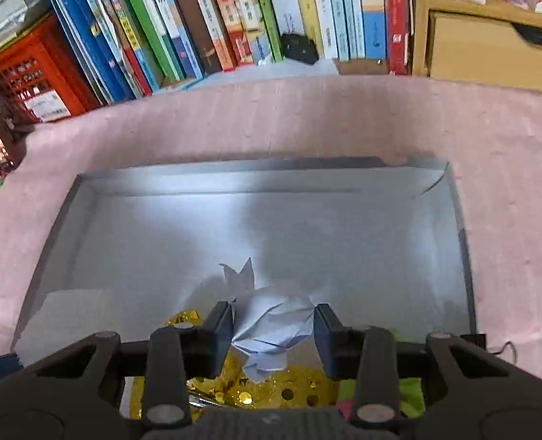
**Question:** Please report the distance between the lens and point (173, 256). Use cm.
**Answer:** 25.6 centimetres

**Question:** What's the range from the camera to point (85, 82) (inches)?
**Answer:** 14.7 inches

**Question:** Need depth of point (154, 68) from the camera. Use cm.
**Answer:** 37.8 centimetres

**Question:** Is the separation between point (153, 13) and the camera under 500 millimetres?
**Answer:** yes

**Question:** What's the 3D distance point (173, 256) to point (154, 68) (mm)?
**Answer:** 244 millimetres

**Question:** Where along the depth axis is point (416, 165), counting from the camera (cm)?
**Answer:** 22.9 centimetres

